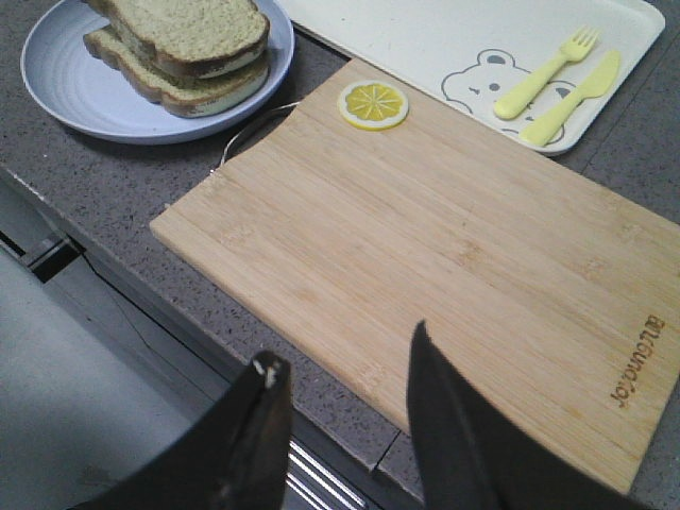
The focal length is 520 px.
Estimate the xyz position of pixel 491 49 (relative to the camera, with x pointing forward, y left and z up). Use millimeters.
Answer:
(502, -147, 184)

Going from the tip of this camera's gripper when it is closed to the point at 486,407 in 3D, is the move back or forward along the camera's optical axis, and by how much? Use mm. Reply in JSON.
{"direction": "back", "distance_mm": 32}

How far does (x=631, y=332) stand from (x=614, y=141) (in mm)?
188

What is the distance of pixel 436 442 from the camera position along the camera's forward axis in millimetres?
89

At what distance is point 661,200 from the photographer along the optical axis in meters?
0.410

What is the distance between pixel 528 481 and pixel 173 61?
0.400 m

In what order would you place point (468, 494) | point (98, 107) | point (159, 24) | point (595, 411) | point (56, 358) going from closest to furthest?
point (468, 494)
point (595, 411)
point (159, 24)
point (98, 107)
point (56, 358)

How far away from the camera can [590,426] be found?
0.971ft

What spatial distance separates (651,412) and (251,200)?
283 mm

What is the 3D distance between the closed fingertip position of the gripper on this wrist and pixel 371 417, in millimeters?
209

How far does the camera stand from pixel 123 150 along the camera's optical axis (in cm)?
42.0

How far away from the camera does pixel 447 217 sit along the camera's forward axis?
1.227 ft

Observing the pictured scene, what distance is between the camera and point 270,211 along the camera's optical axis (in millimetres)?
372

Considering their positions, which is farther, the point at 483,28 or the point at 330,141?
the point at 483,28

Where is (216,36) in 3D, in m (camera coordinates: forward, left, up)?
(0.417, 0.095, 0.163)

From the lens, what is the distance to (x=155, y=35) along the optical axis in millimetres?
404

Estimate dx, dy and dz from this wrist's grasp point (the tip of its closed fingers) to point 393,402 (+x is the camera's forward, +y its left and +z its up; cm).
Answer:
(18.5, -3.0, -6.0)

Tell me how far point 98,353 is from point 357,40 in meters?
0.818

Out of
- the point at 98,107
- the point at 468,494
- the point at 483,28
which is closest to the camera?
the point at 468,494

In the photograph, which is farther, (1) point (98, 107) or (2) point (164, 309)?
(1) point (98, 107)

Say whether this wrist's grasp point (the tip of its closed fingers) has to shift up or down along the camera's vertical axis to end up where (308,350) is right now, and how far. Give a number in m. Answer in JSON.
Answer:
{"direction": "down", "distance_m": 0.034}

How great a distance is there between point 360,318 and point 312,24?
0.322 meters

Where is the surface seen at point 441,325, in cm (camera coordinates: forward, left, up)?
(32.8, -6.6, -5.2)

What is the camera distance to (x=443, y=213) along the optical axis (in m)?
0.376

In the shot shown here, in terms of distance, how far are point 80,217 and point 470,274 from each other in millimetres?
280

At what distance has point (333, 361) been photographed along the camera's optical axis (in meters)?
0.315

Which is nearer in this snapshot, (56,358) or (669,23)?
(669,23)
